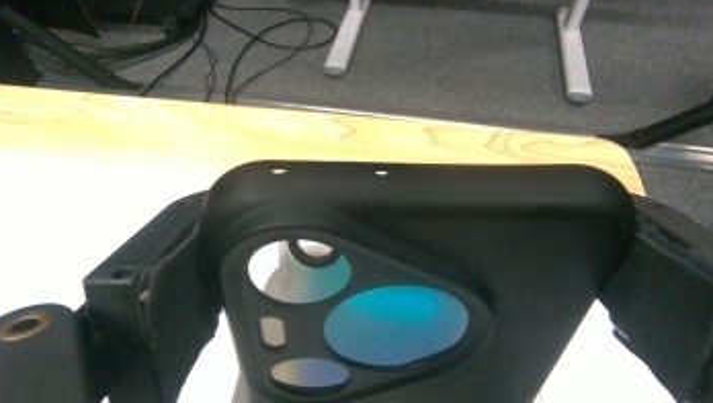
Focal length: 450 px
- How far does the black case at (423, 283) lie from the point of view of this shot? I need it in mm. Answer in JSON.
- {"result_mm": 80}
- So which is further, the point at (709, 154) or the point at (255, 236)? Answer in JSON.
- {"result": "point at (709, 154)"}
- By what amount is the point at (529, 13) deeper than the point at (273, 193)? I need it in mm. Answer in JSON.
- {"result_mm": 1559}
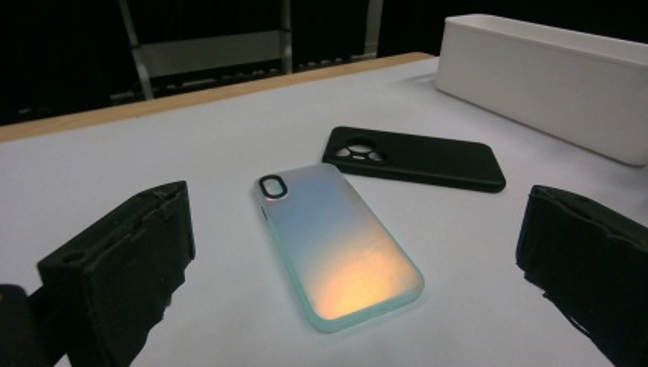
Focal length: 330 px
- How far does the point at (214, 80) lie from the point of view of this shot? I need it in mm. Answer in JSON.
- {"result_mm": 2111}
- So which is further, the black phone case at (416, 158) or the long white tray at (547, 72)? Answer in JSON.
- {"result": "long white tray"}
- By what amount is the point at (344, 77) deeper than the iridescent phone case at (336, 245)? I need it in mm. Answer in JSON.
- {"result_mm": 291}
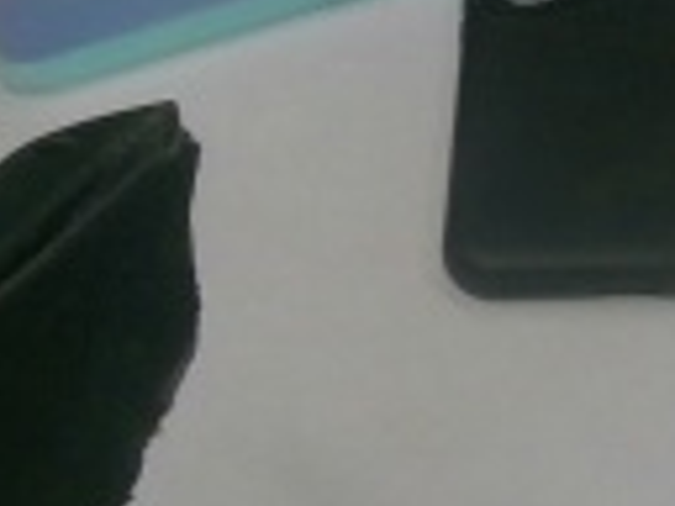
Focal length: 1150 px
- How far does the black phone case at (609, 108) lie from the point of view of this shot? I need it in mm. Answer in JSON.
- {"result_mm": 278}
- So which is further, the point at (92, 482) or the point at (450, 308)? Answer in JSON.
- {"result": "point at (450, 308)"}
